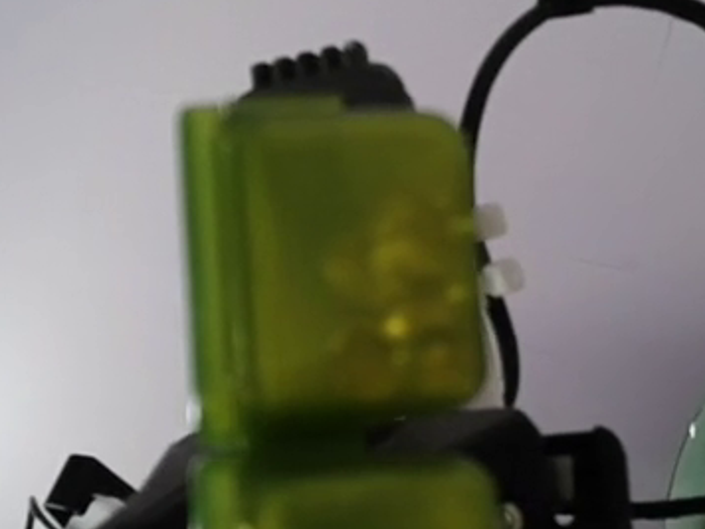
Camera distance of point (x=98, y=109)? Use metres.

0.829 m

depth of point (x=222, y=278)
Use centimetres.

7.8 cm

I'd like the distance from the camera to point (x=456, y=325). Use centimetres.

7.8 cm

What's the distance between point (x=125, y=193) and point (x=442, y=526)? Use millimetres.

778 mm

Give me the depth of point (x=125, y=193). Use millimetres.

824 mm

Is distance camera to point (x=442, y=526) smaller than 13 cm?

yep

